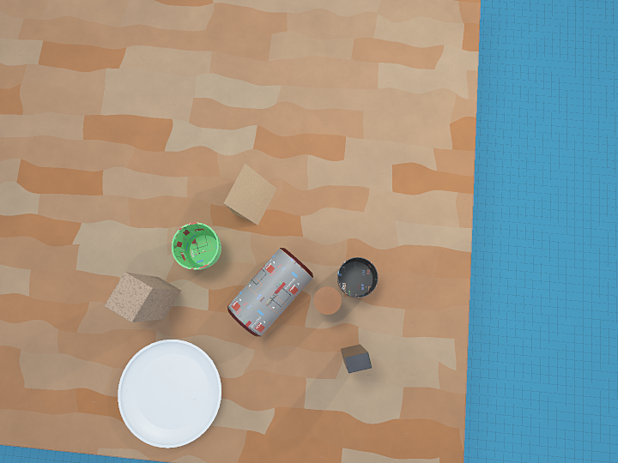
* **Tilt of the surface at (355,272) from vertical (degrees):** 90
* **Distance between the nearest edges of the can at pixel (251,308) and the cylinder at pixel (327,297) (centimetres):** 2
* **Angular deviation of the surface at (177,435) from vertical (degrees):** 70
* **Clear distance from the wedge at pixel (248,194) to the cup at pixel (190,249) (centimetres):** 4
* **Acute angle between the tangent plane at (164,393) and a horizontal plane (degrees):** 0
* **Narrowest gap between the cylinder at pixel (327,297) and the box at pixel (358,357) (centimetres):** 6
